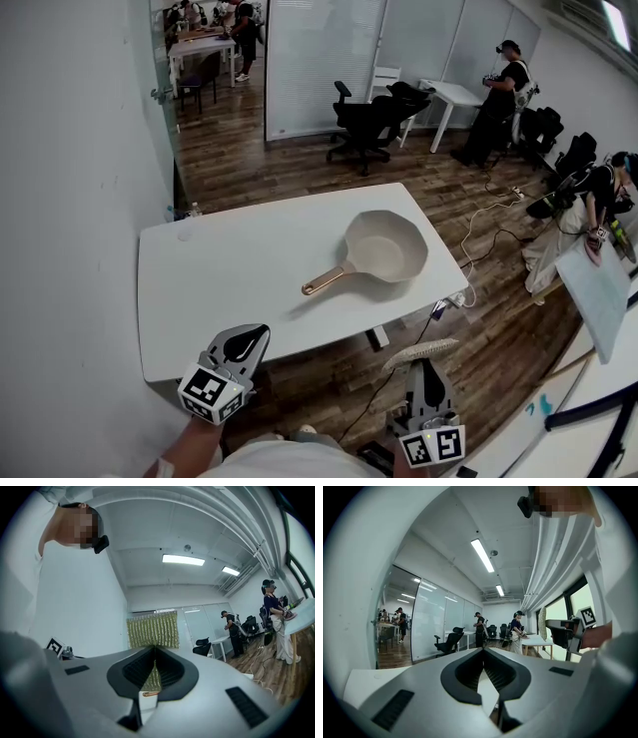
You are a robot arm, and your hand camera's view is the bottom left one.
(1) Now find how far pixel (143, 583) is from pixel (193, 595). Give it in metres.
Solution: About 2.36 metres
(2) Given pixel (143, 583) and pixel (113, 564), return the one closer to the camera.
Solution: Pixel (113, 564)
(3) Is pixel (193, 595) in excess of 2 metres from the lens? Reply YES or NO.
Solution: YES
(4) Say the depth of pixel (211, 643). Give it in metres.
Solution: About 2.22 metres
